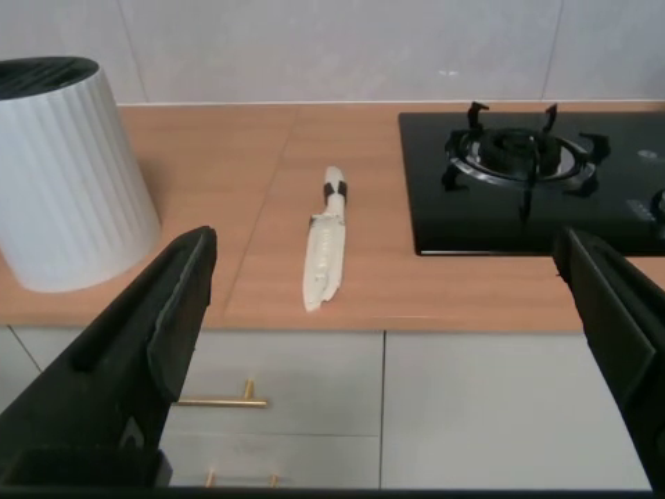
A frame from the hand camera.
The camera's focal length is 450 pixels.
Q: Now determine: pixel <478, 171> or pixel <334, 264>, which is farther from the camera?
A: Pixel <478, 171> sits farther back.
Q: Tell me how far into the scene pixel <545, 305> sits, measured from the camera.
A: It's about 45 cm away.
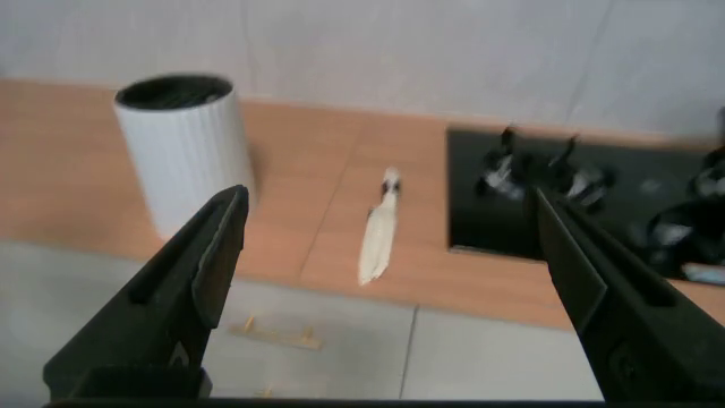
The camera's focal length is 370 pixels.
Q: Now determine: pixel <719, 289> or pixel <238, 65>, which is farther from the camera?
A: Pixel <238, 65> sits farther back.
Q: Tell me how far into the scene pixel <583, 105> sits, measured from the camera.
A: It's about 87 cm away.
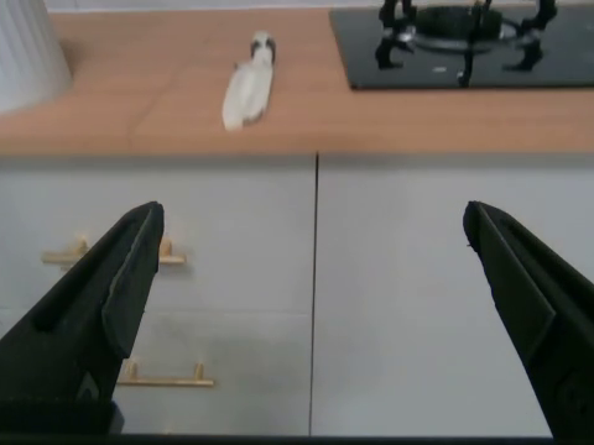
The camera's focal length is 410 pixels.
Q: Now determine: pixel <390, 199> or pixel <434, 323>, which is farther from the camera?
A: Pixel <434, 323> sits farther back.
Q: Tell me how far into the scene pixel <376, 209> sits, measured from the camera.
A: It's about 41 cm away.
